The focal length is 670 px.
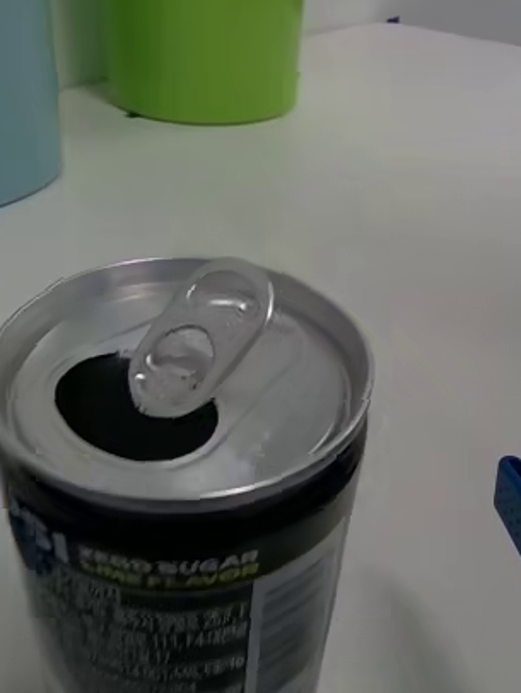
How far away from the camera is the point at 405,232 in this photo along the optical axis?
13.85 inches

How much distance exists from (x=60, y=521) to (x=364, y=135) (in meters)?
0.440

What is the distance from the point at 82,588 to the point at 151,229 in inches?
10.83

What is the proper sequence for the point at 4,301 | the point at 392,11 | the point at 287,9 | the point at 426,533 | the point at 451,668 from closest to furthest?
the point at 451,668 → the point at 426,533 → the point at 4,301 → the point at 287,9 → the point at 392,11

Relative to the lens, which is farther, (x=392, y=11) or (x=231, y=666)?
(x=392, y=11)

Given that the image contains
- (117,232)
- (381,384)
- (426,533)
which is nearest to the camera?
(426,533)

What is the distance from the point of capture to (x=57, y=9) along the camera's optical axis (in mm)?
495

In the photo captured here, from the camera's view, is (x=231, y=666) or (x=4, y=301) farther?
(x=4, y=301)

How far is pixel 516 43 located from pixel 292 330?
1.330 m

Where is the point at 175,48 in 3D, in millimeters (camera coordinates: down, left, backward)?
(-205, 59, -445)

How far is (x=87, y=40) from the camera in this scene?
52.2 centimetres

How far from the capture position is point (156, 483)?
7.8 centimetres

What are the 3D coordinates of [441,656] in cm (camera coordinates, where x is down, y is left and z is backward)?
(7.4, -4.3, -16.6)

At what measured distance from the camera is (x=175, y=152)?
1.418 ft

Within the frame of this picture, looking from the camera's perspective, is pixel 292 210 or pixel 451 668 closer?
pixel 451 668

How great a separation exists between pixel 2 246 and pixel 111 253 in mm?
54

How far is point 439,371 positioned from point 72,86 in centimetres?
42.3

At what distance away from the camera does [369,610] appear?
176mm

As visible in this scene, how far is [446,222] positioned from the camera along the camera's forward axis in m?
0.363

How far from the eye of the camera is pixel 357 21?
2.615 ft

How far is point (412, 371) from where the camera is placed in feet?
0.842

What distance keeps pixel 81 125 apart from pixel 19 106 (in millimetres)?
130

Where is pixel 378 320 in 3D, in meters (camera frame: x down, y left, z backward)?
(-0.012, -0.050, -0.285)
